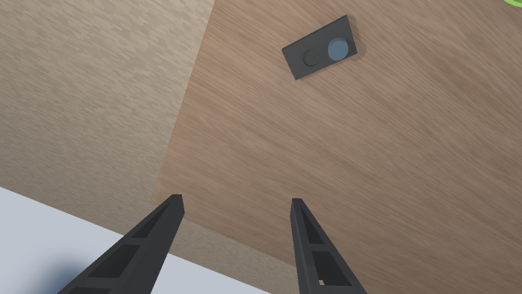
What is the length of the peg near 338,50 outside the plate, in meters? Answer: 0.014
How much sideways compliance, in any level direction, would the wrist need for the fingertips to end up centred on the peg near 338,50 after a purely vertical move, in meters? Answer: 0.065
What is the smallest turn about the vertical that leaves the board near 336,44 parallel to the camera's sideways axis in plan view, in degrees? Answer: 30
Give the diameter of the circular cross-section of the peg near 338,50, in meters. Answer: 0.025
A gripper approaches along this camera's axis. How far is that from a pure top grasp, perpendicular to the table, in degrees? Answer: 43
